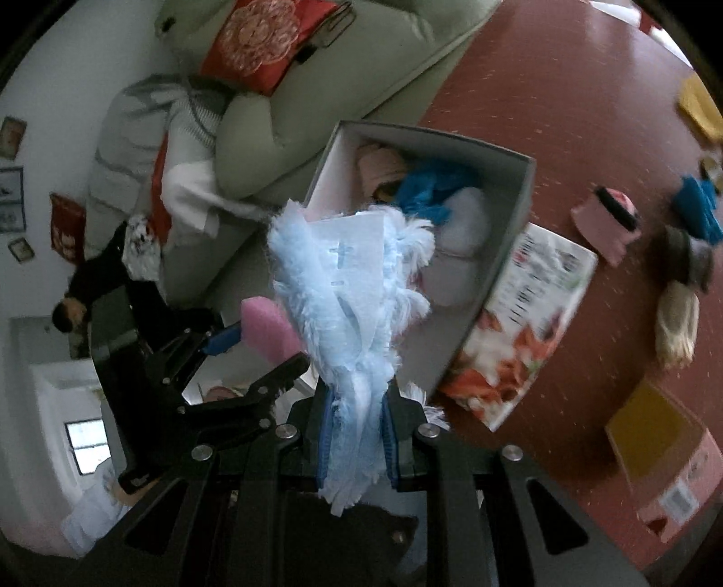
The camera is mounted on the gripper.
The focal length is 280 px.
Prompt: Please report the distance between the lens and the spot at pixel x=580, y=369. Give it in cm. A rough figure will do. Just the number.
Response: 20

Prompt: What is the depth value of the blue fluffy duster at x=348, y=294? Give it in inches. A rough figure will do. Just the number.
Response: 4

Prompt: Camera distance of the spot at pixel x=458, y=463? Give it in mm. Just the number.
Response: 55

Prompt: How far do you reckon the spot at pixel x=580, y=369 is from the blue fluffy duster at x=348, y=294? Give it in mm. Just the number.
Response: 262

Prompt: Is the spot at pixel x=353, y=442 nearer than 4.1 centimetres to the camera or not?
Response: no

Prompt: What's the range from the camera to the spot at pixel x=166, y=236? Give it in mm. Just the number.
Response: 1022

